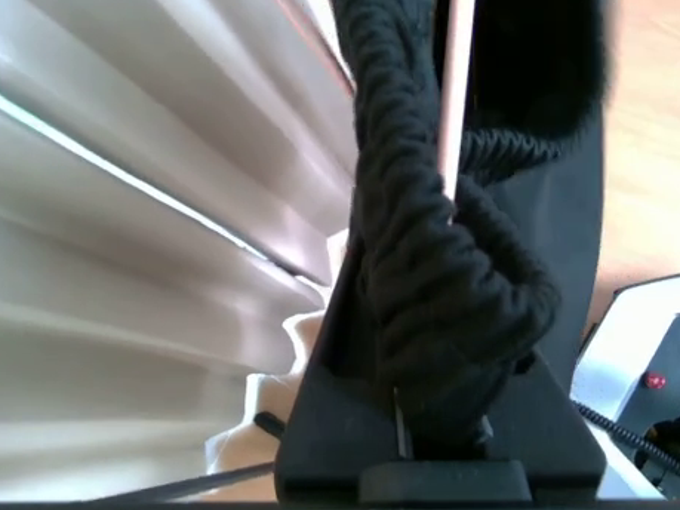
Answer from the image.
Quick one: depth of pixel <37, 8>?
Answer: About 21.8 inches.
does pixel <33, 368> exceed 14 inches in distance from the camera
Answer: Yes.
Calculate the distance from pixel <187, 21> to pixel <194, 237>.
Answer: About 13.5 inches.
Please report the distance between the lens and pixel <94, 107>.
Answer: About 23.8 inches.
